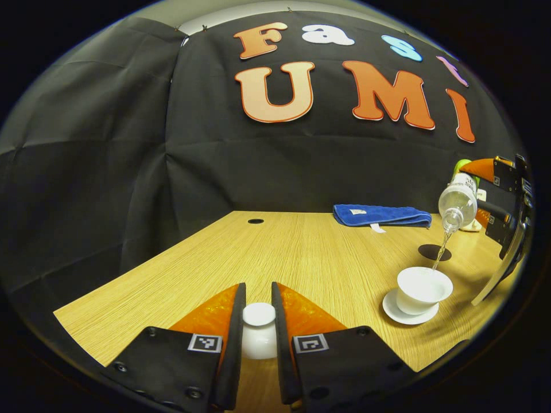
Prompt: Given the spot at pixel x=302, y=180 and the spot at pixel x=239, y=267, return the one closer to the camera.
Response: The spot at pixel x=239, y=267

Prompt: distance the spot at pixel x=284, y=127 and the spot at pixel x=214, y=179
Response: Approx. 0.357 m

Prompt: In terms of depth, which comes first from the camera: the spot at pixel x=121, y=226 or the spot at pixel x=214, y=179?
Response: The spot at pixel x=121, y=226

